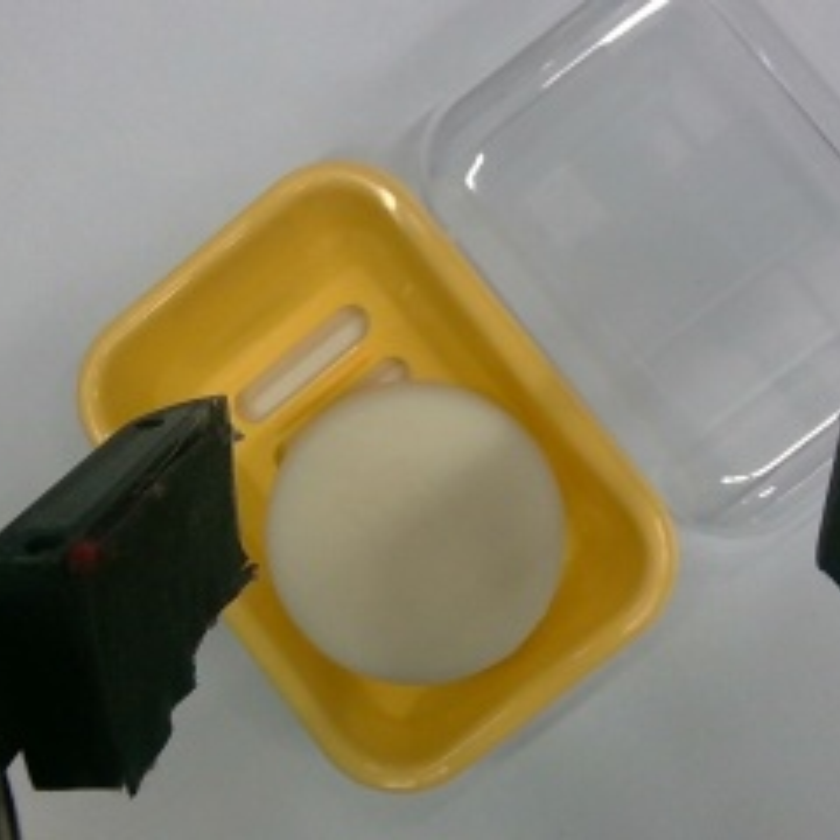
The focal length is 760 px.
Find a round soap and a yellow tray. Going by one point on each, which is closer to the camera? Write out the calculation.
Round soap: pixel (418, 512), depth ≈ 15.3 cm
Yellow tray: pixel (334, 253), depth ≈ 19.1 cm
Depths: 15.3 < 19.1
Answer: round soap
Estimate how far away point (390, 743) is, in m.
0.174
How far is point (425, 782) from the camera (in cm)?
16.5
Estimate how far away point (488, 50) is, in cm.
20.6
